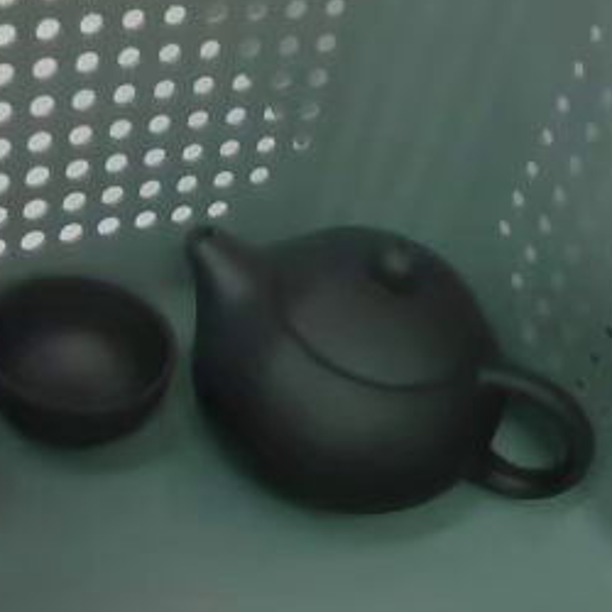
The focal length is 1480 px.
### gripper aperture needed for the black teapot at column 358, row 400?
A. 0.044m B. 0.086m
B

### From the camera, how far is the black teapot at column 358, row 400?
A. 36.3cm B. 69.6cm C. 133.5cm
A

